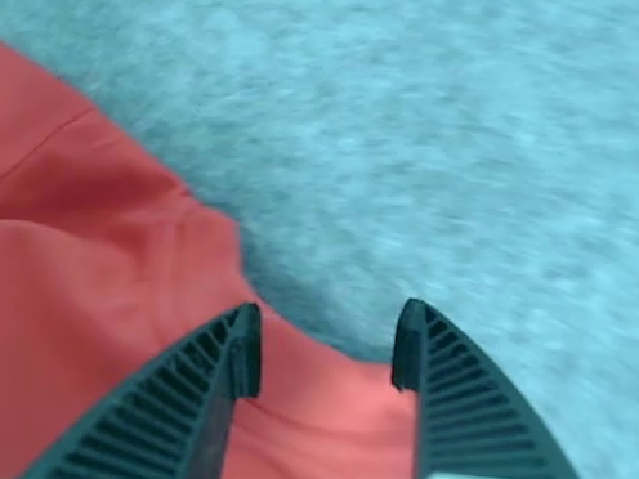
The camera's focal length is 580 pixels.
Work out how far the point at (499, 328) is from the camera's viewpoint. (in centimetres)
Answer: approx. 20 centimetres
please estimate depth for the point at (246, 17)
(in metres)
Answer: approx. 0.22 metres
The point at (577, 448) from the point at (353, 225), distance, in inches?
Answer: approx. 4 inches
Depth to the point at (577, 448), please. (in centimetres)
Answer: approx. 19 centimetres
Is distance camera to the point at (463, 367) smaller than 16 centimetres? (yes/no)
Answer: yes
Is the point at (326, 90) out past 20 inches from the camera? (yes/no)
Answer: no
